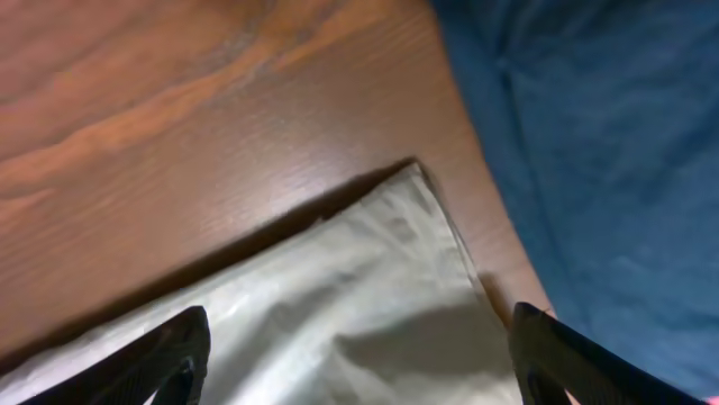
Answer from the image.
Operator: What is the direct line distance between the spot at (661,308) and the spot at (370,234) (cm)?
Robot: Close to 19.3cm.
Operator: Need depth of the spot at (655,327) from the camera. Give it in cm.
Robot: 23.6cm from the camera.
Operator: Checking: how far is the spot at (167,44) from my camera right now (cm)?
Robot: Looks like 17.2cm.
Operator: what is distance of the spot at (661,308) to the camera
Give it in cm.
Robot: 23.0cm from the camera.
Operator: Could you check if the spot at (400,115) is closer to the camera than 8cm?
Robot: Nope
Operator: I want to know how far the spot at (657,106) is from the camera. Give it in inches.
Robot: 6.9in, roughly.
